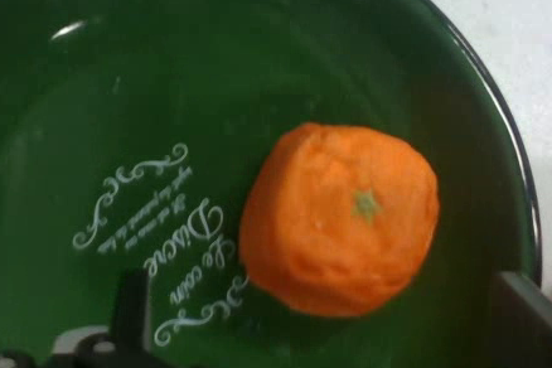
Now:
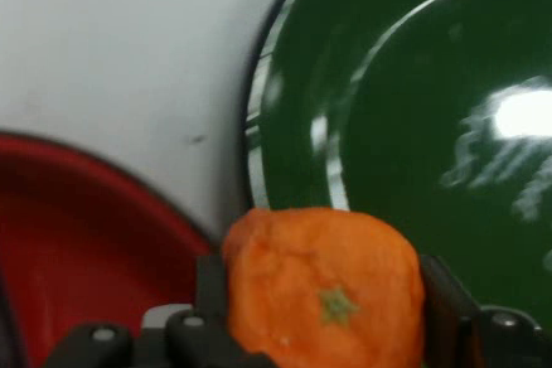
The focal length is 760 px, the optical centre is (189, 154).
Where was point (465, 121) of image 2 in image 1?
[110, 181]
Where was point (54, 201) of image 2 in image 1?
out of view
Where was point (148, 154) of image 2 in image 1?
out of view
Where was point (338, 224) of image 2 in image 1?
moved
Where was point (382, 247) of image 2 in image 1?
moved
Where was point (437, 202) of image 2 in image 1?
[65, 263]
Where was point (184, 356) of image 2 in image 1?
on the gripper
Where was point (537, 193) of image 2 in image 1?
[163, 263]
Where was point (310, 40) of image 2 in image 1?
out of view
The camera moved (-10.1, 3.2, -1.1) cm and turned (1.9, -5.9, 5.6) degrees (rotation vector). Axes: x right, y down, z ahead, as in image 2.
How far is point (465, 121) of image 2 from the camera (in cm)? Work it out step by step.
Match in image 1: (110, 181)
Lens distortion: small
Without the rotation = (110, 181) rotated by (-1.9, 5.9, -5.6) degrees = (193, 210)
Disparity in x = 193 - 465 = -272 px
Pixels from centre = 193 - 189 = 4 px
Depth = (focal length × move right - pixels from centre × move ahead) / disparity = (760 × (-10.1) - 4 × (-1.1)) / (-272) = (-7676 - (-4.4)) / (-272) = -7671.6 / (-272) = 28.2 cm
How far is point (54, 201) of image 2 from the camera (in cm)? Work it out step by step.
Match in image 1: out of view, so can't triangulate
Depth ≈ 28.4 cm
